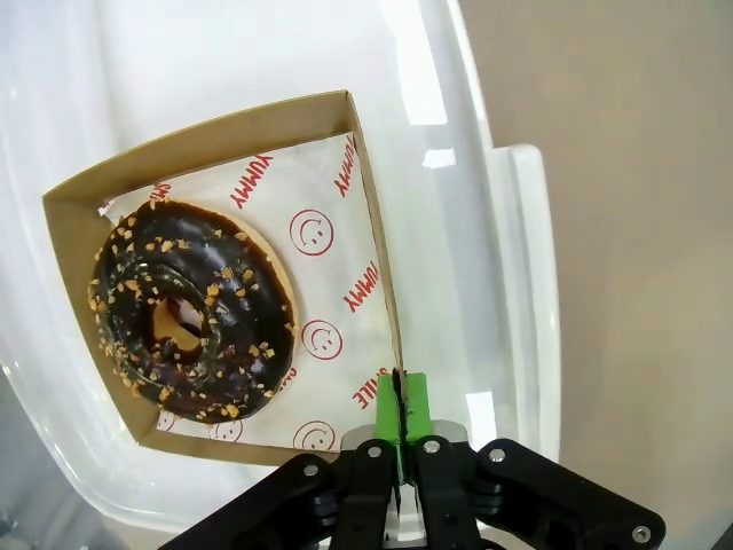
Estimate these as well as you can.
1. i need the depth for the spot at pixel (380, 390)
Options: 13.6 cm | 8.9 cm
13.6 cm
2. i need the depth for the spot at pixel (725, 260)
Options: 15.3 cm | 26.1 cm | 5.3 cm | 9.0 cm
15.3 cm
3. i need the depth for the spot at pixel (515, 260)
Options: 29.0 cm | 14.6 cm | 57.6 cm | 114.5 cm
14.6 cm
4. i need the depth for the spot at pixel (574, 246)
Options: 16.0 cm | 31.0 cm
16.0 cm
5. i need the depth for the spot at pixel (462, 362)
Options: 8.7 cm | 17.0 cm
17.0 cm
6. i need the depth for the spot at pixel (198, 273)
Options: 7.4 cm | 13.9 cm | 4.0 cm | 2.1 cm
13.9 cm
